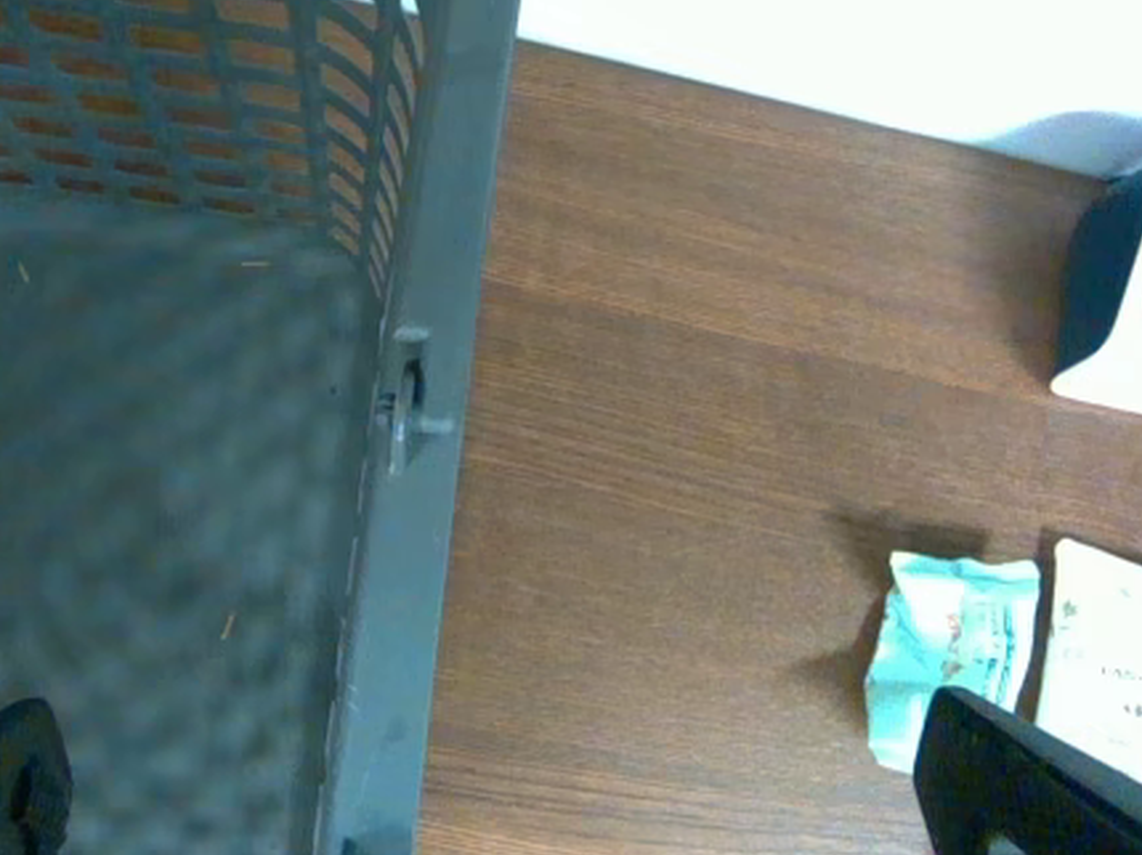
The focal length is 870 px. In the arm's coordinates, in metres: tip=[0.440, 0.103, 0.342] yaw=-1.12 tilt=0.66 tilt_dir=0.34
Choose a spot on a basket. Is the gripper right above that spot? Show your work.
Basket: at (67, 195)
Spot straight below the gripper: (436, 638)
Error right in the picture ≈ -0.192 m
Error up in the picture ≈ 0.216 m
Picture right, in the arm's axes = (cos(yaw), sin(yaw)) = (cos(-1.12), sin(-1.12)) = (0.436, -0.900)
Picture up, in the arm's axes = (-sin(yaw), cos(yaw)) = (0.900, 0.436)
Move = error right · picture right + error up · picture up = -0.192 · (0.436, -0.900) + 0.216 · (0.900, 0.436) = (0.111, 0.267) m
New position = tip + move = (0.440, 0.103) + (0.111, 0.267) = (0.551, 0.370) m
Distance to move = √(0.111² + 0.267²) = 0.289 m
Lined up (within 0.02 m)? 0.289 ≥ 0.02, so no
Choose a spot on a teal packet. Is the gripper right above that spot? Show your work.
Teal packet: at (960, 604)
Spot straight below the gripper: (436, 638)
Error right in the picture ≈ 0.264 m
Error up in the picture ≈ 0.019 m
Picture right, in the arm's axes = (cos(yaw), sin(yaw)) = (cos(-1.12), sin(-1.12)) = (0.436, -0.900)
Picture up, in the arm's axes = (-sin(yaw), cos(yaw)) = (0.900, 0.436)
Move = error right · picture right + error up · picture up = 0.264 · (0.436, -0.900) + 0.019 · (0.900, 0.436) = (0.132, -0.229) m
New position = tip + move = (0.440, 0.103) + (0.132, -0.229) = (0.572, -0.126) m
Distance to move = √(0.132² + (-0.229)²) = 0.264 m
Lined up (within 0.02 m)? 0.264 ≥ 0.02, so no
